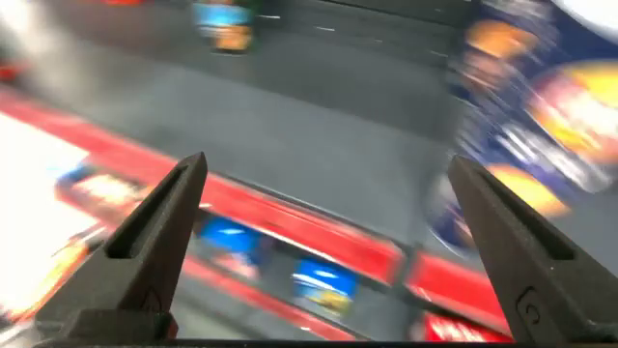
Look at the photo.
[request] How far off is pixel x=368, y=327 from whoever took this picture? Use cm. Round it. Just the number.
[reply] 59
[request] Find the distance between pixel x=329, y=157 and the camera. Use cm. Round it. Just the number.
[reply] 34
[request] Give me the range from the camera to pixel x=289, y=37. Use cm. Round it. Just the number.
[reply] 48
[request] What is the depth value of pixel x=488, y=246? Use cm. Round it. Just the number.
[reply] 10
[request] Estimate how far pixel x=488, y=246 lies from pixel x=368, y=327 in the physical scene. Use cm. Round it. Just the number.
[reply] 56
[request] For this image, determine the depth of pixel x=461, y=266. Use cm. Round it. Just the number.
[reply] 27
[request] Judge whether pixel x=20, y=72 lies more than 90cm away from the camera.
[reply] no
